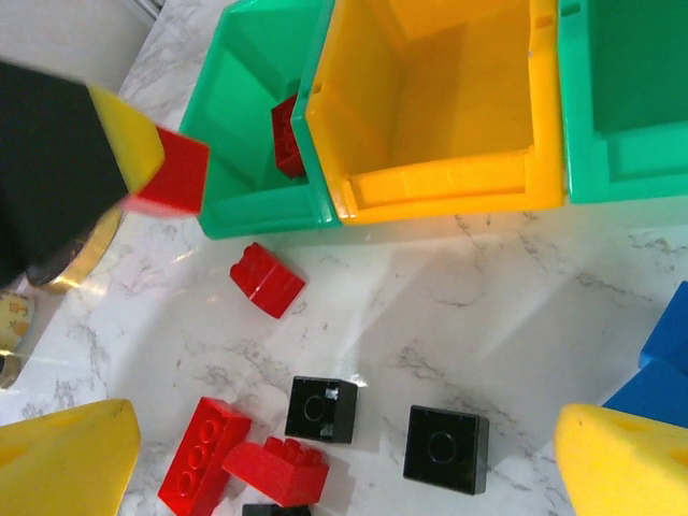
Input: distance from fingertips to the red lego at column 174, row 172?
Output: Distance is 12.5 cm.
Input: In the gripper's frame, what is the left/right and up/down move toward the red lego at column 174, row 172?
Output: Move the gripper 7.0 cm left and 3.4 cm up.
